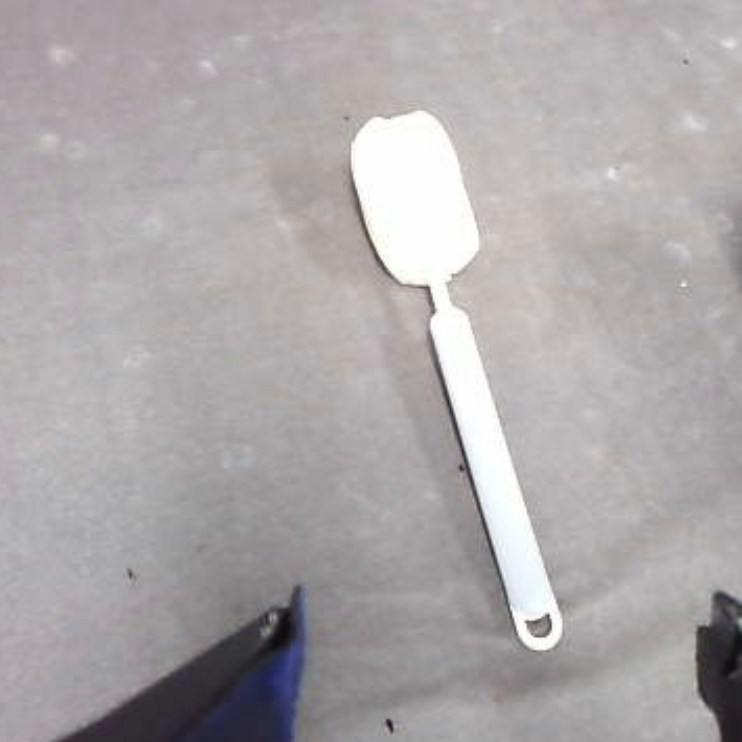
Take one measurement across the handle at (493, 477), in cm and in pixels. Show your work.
Real span ≈ 17.0 cm
Opposite edges: (440, 305), (546, 649)
Apparent span = sqrt((546 - 440)^2 + (649 - 305)^2) = 360 px
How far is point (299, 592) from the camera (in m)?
0.392
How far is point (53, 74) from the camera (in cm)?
55.2
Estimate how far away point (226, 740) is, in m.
0.102
